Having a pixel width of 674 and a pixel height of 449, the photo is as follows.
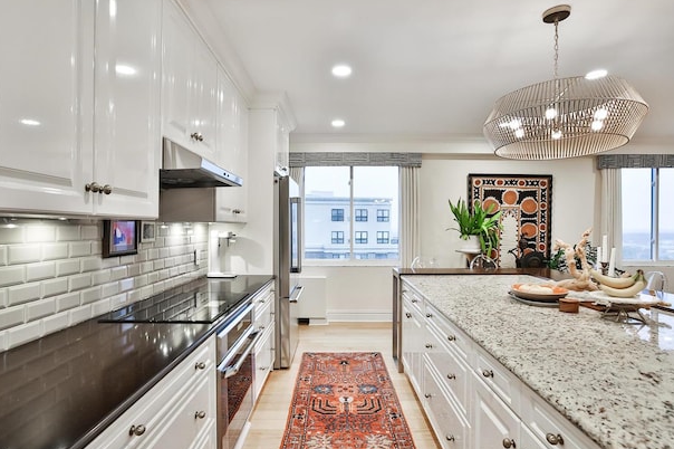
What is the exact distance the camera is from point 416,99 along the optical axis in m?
3.48

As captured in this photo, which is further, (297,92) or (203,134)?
(297,92)

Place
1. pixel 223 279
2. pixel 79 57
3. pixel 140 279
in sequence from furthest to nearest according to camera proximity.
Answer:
1. pixel 223 279
2. pixel 140 279
3. pixel 79 57

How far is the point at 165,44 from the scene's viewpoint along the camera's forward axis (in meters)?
1.70

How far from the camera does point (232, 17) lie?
2.10m

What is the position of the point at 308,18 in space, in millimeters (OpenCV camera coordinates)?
(-172, -1241, 2104)

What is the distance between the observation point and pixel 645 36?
230 cm

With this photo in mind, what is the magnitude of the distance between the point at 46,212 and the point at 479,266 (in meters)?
4.75

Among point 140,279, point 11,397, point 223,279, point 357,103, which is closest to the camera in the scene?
point 11,397

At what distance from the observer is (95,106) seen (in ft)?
3.78

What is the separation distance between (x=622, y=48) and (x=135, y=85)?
3070mm

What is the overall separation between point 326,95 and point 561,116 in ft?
6.63

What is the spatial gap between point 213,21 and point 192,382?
202 cm

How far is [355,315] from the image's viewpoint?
4948 millimetres

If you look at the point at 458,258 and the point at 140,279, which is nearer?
the point at 140,279

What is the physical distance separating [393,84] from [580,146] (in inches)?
60.2

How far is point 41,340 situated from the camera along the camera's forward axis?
1.27 meters

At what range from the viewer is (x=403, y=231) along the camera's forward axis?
4.92 meters

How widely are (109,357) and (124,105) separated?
0.92 m

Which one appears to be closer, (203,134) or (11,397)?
(11,397)

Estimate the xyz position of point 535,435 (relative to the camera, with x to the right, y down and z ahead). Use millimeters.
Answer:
(573, 609, 1005)

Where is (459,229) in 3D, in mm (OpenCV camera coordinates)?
(1760, 74, 5023)

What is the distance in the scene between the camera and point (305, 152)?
4841 millimetres
